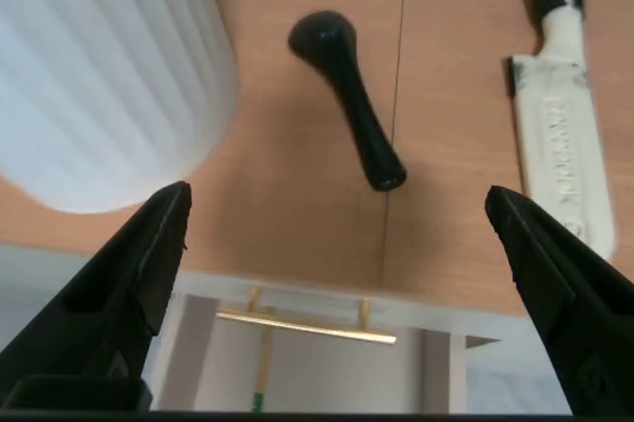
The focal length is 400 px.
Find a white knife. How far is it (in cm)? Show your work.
Location: (561, 151)
Edges: (519, 131), (594, 121)
Size in pixels = √((594 - 519)² + (131 - 121)²) = 76 px
Real size ≈ 4.7 cm
Depth = focal length × real size / size in pixels = 400 × 4.7 / 76 = 24.7 cm
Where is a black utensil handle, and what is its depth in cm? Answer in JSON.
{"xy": [323, 37], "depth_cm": 25.7}
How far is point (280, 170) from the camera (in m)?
0.249
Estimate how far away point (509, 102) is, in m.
0.265
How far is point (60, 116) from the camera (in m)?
0.158
